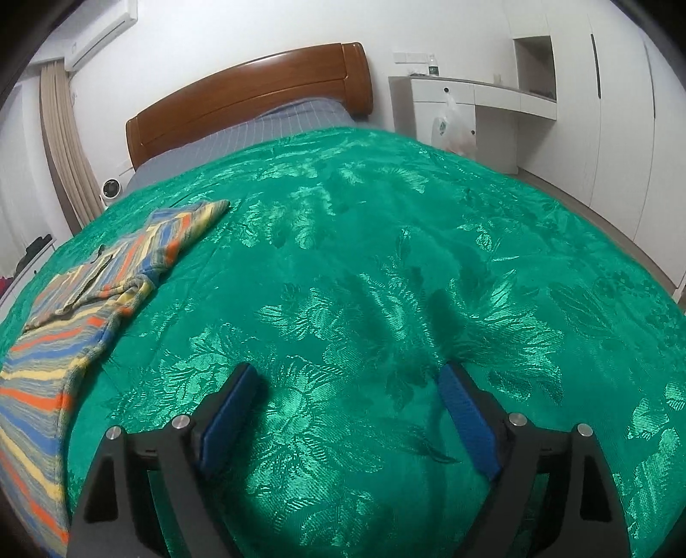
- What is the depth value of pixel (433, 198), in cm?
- Roughly 19.4cm from the viewpoint.
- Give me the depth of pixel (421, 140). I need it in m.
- Pixel (421, 140) sits about 1.193m away.
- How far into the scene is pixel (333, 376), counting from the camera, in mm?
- The camera is 102mm from pixel (333, 376).
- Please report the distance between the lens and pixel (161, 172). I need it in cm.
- About 108.6cm from the camera.
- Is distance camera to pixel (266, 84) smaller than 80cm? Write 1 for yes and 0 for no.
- 0
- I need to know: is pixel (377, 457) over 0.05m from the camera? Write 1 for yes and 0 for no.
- 1
